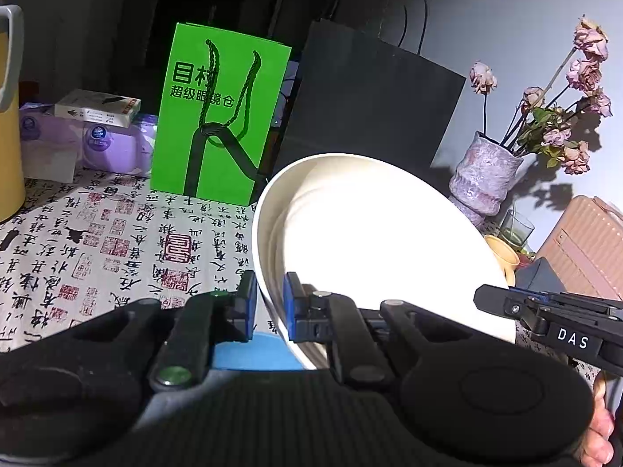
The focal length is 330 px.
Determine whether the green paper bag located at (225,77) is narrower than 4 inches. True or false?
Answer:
False.
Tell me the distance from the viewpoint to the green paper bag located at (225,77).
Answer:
Approx. 18.3 inches.
